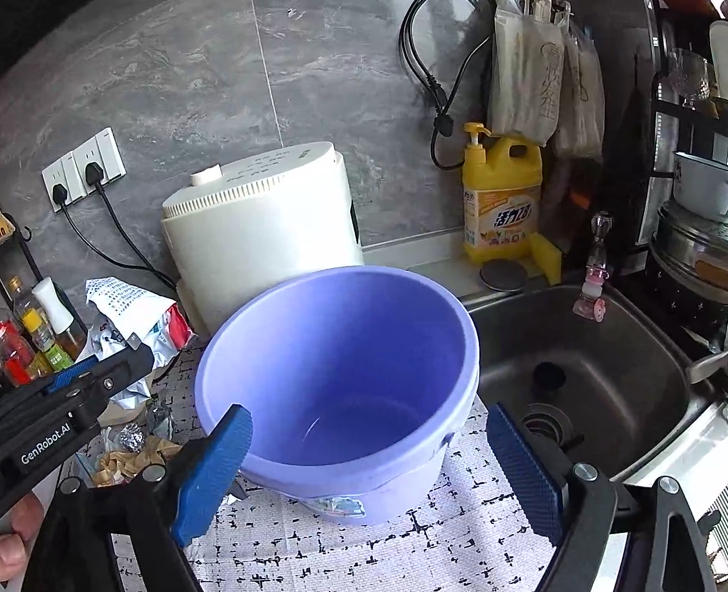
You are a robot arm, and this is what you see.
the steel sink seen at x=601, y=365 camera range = 0.466 meters
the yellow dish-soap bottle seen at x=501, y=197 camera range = 0.480 meters
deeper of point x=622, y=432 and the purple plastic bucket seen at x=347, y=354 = point x=622, y=432
